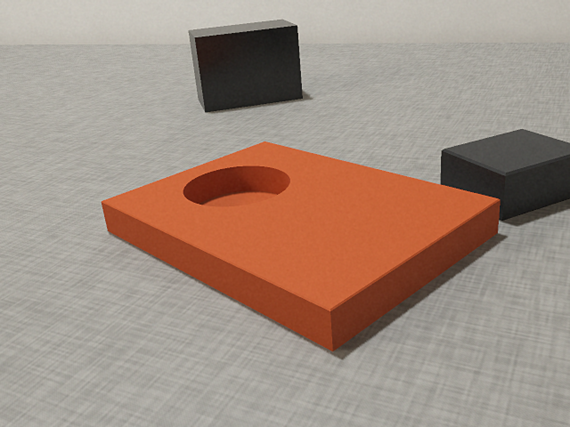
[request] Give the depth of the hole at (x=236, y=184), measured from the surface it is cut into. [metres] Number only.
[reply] 0.014
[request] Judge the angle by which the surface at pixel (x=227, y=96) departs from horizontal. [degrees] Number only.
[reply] 90
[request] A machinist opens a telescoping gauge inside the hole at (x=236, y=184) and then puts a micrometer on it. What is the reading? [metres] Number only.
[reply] 0.053
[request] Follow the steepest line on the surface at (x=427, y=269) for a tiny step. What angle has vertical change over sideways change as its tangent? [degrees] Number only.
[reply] 90
